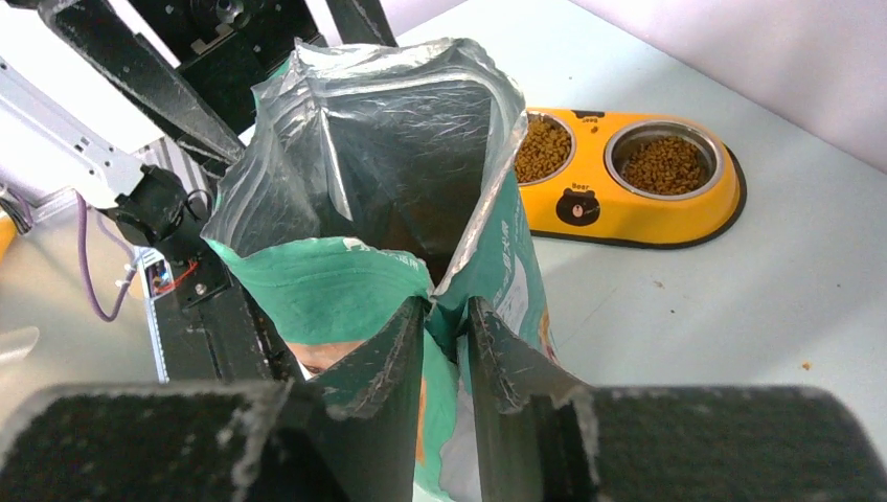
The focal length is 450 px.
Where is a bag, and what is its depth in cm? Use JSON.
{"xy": [367, 217], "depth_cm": 24.8}
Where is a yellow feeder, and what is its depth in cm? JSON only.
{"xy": [583, 204], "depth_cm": 53.4}
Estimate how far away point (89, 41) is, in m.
0.172
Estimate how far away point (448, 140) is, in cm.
22.4
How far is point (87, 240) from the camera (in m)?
0.716
